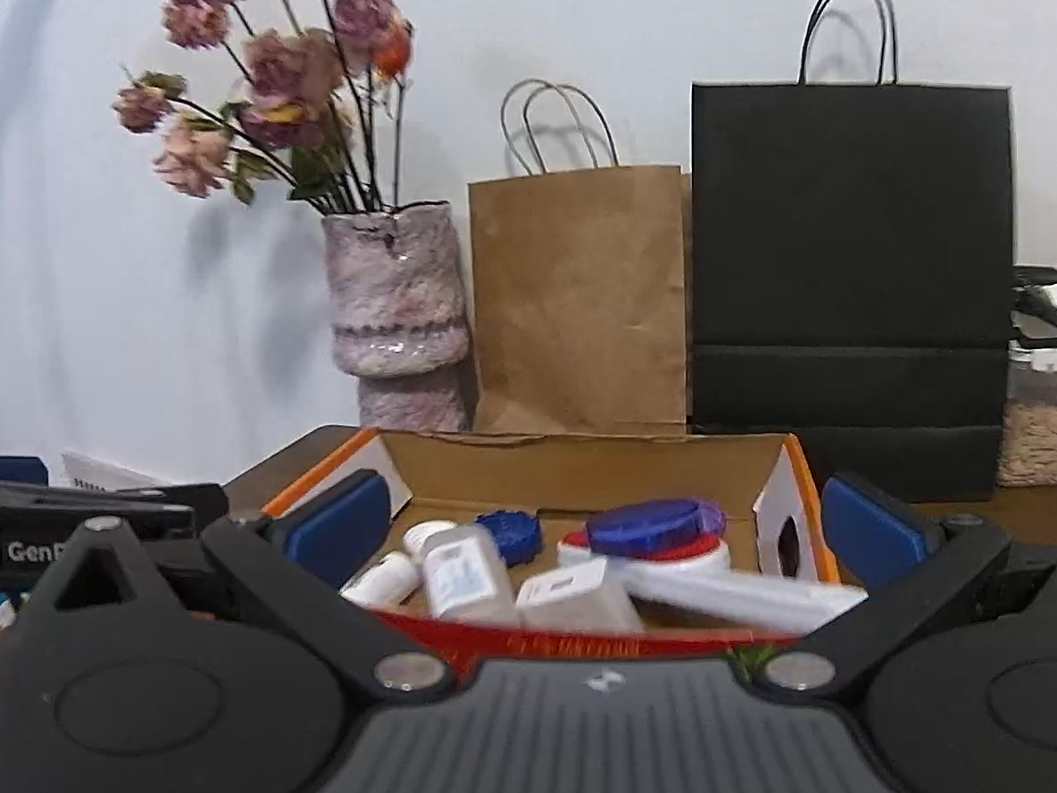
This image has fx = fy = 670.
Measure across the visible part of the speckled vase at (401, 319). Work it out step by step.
Actual size ≈ 12.4 cm
Opposite edges: (332, 325), (465, 315)
Size in the image = √((465 − 332)² + (325 − 315)²) = 133 px
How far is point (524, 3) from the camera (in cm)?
59.4
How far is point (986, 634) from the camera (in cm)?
5.6
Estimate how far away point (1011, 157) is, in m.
0.42
